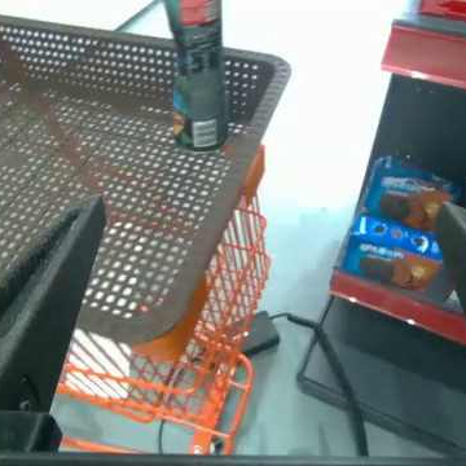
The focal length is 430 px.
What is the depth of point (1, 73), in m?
0.59
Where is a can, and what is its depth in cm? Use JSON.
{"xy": [198, 78], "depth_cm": 42.8}
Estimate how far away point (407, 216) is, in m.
0.76
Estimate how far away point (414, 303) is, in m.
0.75
